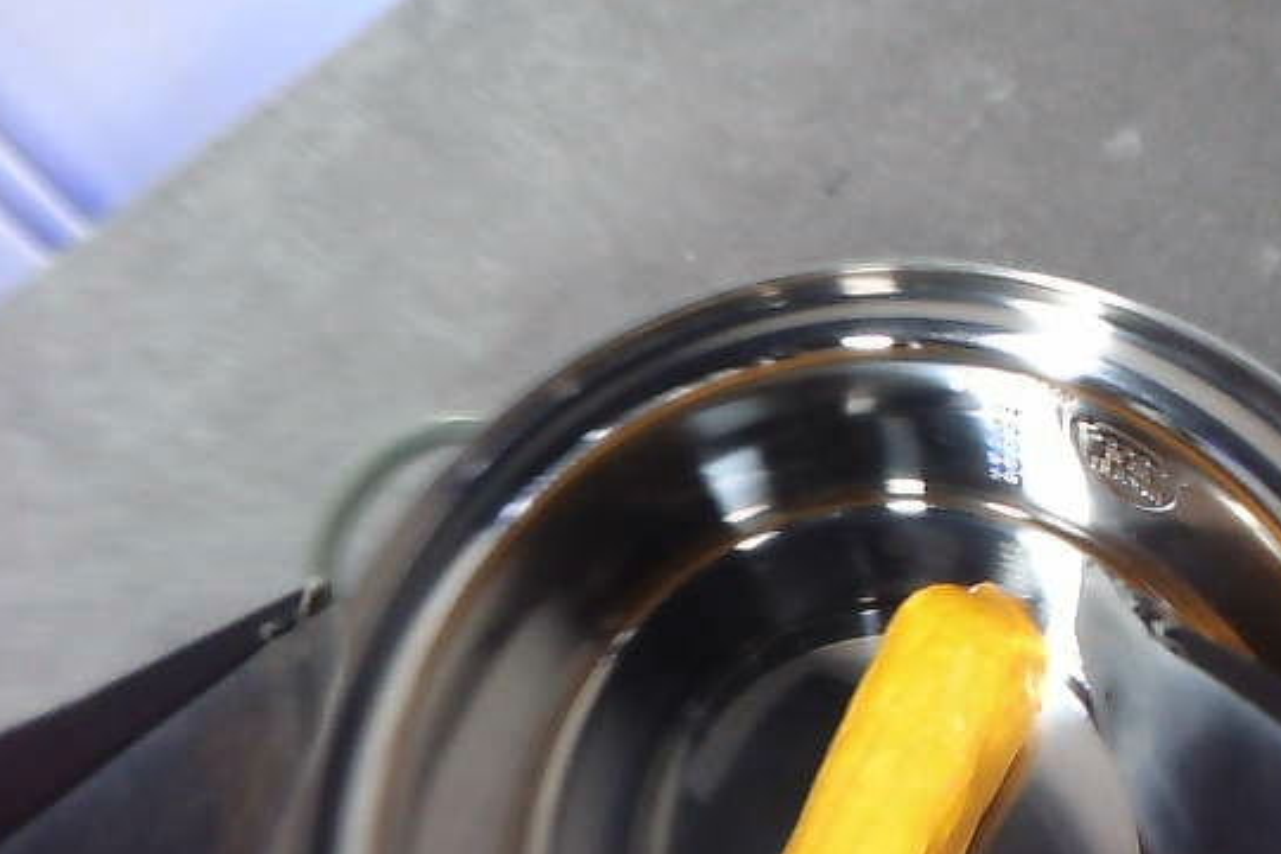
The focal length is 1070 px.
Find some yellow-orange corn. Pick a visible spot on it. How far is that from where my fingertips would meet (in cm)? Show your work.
Where the fingertips would meet: pixel (718, 611), depth ≈ 13.4 cm
Yellow-orange corn: pixel (928, 767), depth ≈ 24.0 cm
Ahead = object depth - fingertip depth = 24.0 - 13.4 = 10.6 cm
Right of the fingertips ≈ 4.7 cm
Down from the fingertips ≈ 5.5 cm
Distance = √(ahead² + right² + down²) = √(10.6² + 4.7² + 5.5²) = 12.8 cm
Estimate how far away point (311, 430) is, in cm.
46.5
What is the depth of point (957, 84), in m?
0.487
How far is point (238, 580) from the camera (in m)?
0.429
